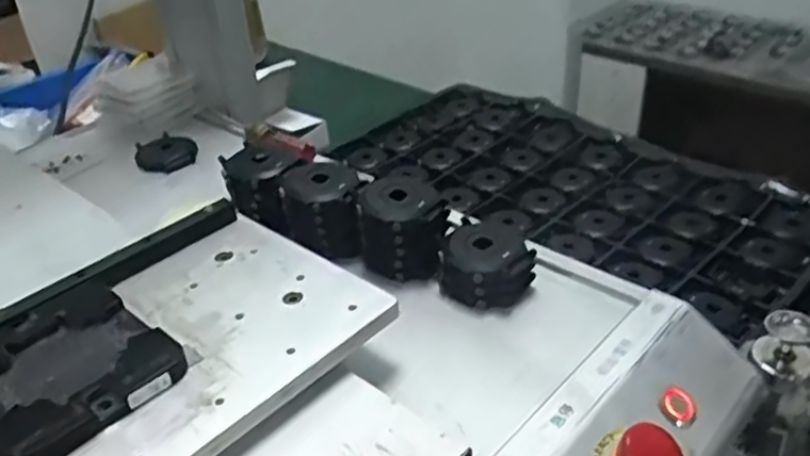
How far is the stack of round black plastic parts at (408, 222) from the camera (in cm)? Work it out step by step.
Edges: (402, 175), (402, 282)
True span: about 6.5 cm
Span in pixels = 282 - 175 = 107 px
Focal length: about 720 px
Depth = focal length * true span / span in pixels = 720 * 6.5 / 107 = 43.7 cm
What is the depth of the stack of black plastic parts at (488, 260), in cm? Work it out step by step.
Edges: (441, 264), (535, 264)
True span: about 5.5 cm
Span in pixels = 535 - 441 = 94 px
Depth = focal length * true span / span in pixels = 720 * 5.5 / 94 = 42.1 cm
